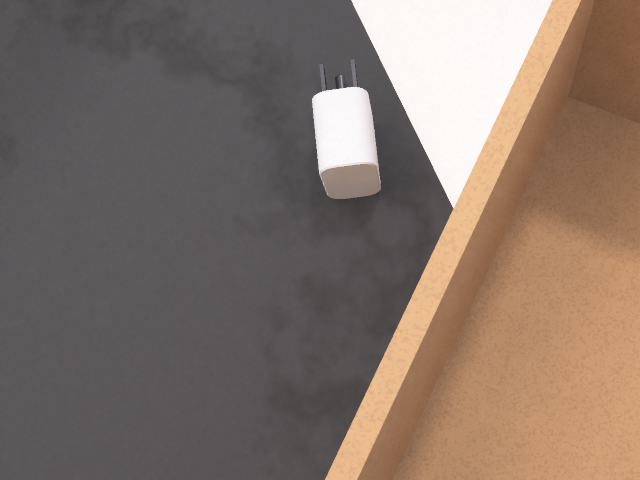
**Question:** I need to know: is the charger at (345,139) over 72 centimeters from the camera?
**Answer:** No

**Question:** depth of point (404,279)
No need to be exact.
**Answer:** ~38 centimeters

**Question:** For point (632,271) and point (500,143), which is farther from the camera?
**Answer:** Point (632,271)

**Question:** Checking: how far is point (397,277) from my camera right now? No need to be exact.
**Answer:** ~38 centimeters

